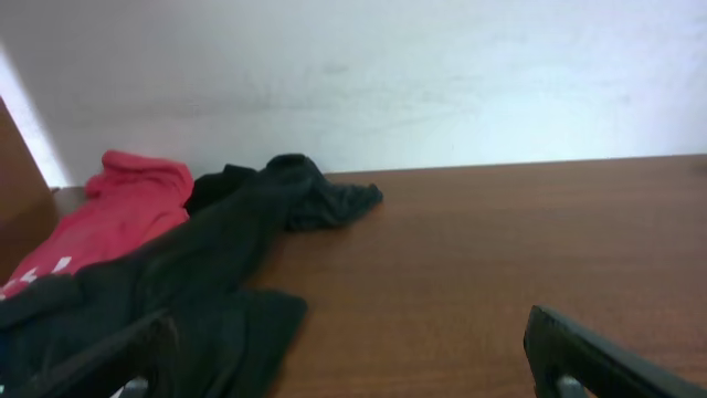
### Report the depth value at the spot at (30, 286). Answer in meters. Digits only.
0.276

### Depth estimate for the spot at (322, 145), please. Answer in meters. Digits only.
0.605

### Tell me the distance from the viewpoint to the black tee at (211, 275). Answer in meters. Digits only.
0.330

